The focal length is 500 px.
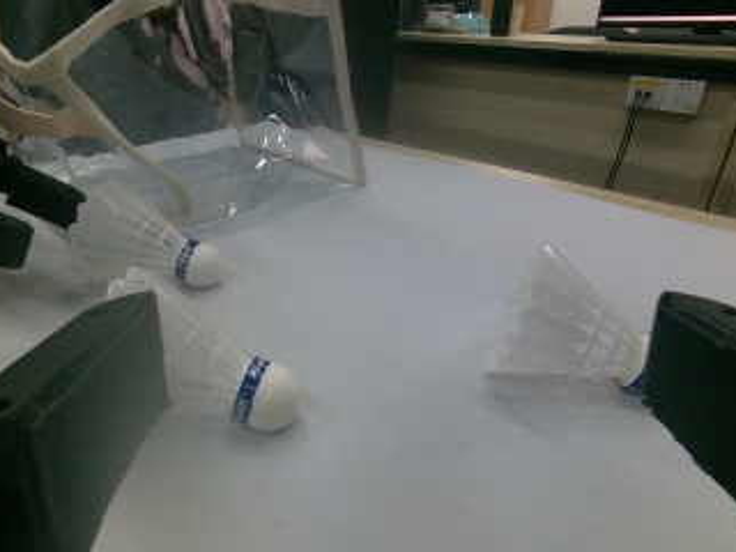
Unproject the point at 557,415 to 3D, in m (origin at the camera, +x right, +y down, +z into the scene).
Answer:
(0.078, 0.058, 0.208)

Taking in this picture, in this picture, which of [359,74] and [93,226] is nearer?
[93,226]

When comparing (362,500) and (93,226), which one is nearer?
(362,500)

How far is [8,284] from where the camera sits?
292mm

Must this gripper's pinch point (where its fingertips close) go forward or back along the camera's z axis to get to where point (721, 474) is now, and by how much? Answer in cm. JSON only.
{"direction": "back", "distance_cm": 3.8}

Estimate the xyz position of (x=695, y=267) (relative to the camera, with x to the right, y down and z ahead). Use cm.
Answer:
(21.6, -0.5, 33.3)

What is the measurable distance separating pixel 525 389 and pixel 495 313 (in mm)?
62

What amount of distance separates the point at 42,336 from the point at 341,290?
0.158m

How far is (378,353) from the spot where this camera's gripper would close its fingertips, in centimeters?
13.5

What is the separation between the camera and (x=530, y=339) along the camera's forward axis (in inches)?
8.16

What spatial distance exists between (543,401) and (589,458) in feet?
0.105

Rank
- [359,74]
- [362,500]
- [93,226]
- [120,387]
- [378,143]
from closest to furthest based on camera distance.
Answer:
1. [120,387]
2. [362,500]
3. [93,226]
4. [378,143]
5. [359,74]

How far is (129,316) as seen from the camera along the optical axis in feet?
0.245

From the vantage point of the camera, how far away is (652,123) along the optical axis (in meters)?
1.285

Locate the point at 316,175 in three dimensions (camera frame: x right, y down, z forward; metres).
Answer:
(-0.051, -0.098, 0.488)

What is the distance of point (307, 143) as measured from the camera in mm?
438

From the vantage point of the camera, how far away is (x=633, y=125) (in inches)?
51.68

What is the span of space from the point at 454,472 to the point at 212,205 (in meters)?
0.287

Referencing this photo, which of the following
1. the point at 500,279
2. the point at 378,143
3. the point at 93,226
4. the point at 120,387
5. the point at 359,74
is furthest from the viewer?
the point at 359,74

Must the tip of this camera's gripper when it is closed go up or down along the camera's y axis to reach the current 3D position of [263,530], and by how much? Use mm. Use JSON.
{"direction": "down", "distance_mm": 76}

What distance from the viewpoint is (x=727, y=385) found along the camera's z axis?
73 mm

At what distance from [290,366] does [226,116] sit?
9.24 inches

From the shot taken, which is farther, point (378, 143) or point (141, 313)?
point (378, 143)

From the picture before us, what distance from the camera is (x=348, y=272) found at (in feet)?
1.038

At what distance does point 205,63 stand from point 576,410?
0.323 metres

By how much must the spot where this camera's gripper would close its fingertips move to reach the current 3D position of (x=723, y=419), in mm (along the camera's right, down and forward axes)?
(46, 15, -39)

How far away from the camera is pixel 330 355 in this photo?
24.1 centimetres
